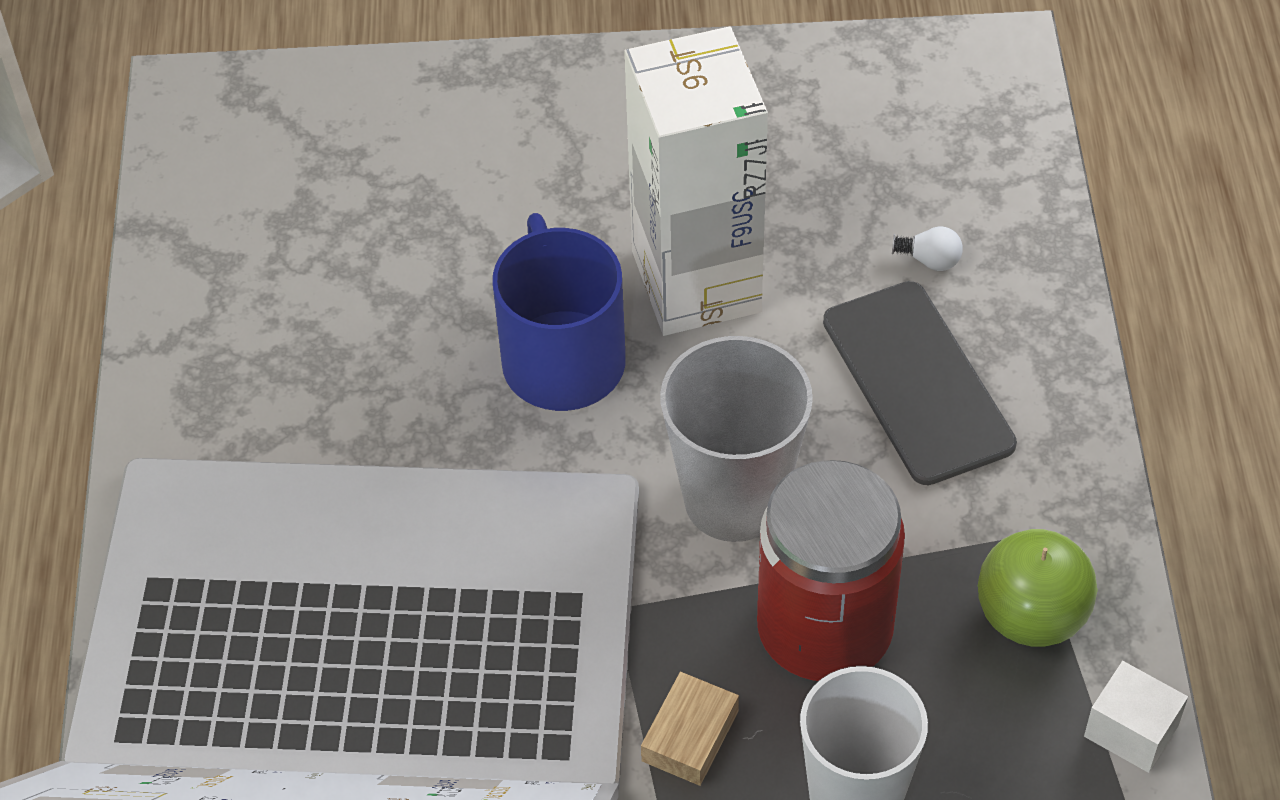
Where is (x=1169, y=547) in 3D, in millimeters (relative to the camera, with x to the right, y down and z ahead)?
(534, 149, 2462)

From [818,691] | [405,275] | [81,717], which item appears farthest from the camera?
[405,275]

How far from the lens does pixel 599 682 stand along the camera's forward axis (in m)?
1.422

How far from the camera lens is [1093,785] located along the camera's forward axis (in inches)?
54.69

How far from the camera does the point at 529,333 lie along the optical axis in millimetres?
1492

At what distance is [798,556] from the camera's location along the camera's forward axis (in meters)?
1.338

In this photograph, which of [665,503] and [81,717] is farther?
[665,503]

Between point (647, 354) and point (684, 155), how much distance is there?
0.174m

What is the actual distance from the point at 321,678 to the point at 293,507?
0.123 meters

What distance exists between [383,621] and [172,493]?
6.52 inches

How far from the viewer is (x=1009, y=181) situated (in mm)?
1656

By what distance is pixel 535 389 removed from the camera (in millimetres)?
1538

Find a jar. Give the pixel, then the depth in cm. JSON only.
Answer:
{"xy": [829, 569], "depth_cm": 133.4}

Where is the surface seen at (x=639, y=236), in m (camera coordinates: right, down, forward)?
(0.000, -0.106, 1.581)

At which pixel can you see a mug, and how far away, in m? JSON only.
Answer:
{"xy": [560, 295], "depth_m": 1.580}

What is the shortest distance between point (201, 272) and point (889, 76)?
19.55 inches

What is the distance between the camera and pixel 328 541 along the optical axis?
4.866ft

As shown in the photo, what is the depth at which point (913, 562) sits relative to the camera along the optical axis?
147.9 cm

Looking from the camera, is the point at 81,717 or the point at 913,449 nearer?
the point at 81,717
